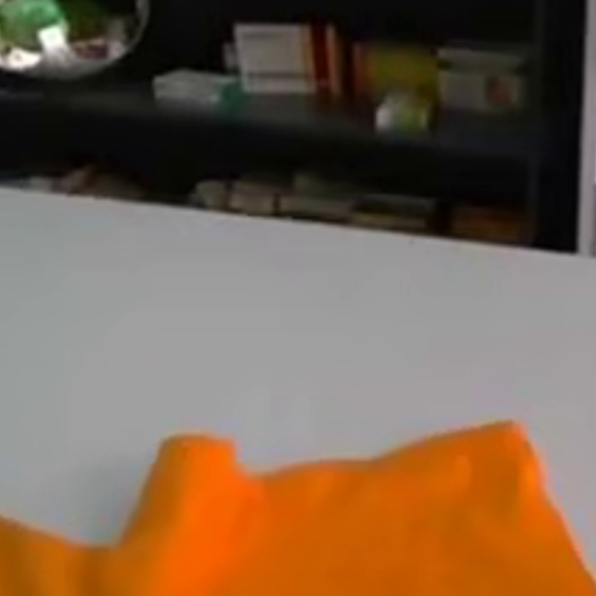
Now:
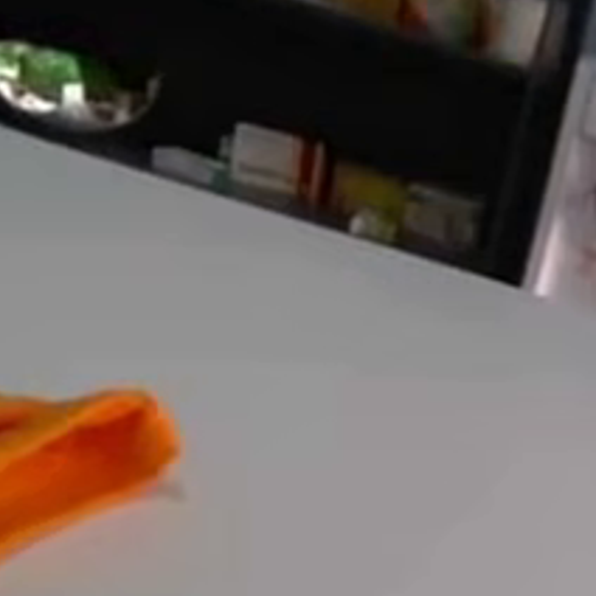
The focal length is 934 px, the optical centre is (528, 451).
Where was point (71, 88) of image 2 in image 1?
[50, 34]
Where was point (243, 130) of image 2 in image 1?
[243, 33]
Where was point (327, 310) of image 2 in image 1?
[130, 381]
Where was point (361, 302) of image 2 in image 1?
[191, 348]
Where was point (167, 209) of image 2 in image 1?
out of view
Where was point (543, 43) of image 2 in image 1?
out of view
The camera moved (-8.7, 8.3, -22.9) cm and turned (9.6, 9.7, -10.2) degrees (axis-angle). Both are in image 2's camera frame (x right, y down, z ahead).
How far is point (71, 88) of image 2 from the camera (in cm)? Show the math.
Same point in image 1: (50, 34)
Lens distortion: small
Corrected for the turn = (50, 34) rotated by (-9.6, -9.7, 10.2) degrees = (-53, 87)
Parallax in x = -53 - 71 = -124 px
Pixels from centre = -53 - 528 = -581 px
Depth = (focal length * move right - pixels from centre * move ahead) / parallax = (934 * (-8.7) - (-581) * (-22.9)) / (-124) = (-8125.8 - 13304.9) / (-124) = -21430.7 / (-124) = 172.8 cm
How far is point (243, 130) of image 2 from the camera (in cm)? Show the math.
Same point in image 1: (243, 33)
Lens distortion: small
Corrected for the turn = (243, 33) rotated by (-9.6, -9.7, 10.2) degrees = (152, 134)
Parallax in x = 152 - 243 = -91 px
Pixels from centre = 152 - 528 = -376 px
Depth = (focal length * move right - pixels from centre * move ahead) / parallax = (934 * (-8.7) - (-376) * (-22.9)) / (-91) = (-8125.8 - 8610.4) / (-91) = -16736.2 / (-91) = 183.9 cm
